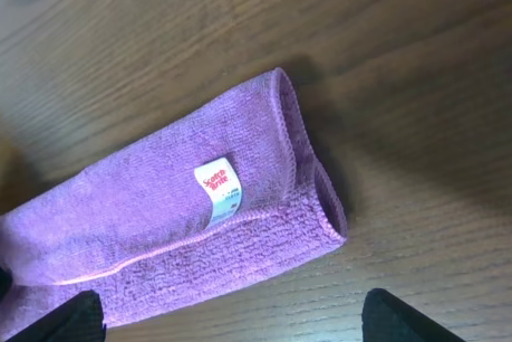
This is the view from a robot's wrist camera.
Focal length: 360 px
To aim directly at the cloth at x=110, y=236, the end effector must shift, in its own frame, down.
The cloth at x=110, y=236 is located 6 in from the end effector's fingertips.
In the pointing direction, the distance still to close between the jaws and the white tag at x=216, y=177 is 4 in.
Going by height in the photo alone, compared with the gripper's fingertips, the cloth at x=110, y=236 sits higher.
